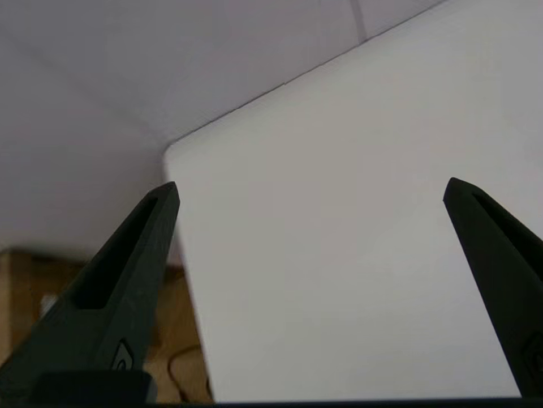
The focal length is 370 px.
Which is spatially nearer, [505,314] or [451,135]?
[505,314]

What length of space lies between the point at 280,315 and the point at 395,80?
1.335ft

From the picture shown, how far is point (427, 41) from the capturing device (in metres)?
0.571

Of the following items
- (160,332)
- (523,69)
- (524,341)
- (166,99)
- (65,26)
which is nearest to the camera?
(524,341)

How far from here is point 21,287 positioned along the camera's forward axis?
100.7cm

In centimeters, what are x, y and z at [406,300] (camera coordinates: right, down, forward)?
(18.1, 12.9, 47.7)

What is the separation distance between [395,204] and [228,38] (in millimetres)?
340

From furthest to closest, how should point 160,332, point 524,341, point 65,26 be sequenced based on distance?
point 160,332 → point 65,26 → point 524,341

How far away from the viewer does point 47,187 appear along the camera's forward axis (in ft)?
2.397

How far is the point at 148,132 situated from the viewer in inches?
26.24

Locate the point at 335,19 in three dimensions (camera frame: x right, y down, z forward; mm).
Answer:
(96, -278, 549)

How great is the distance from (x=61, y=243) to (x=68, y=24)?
2.491ft

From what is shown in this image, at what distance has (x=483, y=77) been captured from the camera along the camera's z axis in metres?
0.521

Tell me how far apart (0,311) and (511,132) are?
1199 millimetres

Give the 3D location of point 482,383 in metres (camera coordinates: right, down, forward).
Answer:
(0.253, 0.215, 0.418)

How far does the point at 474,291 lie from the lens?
44.9 centimetres

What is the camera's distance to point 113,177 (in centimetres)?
76.1

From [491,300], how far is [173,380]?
152.7 cm

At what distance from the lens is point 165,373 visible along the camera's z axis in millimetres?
1426

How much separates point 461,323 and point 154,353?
4.330 ft

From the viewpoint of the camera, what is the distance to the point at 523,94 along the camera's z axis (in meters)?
0.493

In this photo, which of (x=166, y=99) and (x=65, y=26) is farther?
(x=166, y=99)

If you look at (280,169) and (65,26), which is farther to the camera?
(280,169)
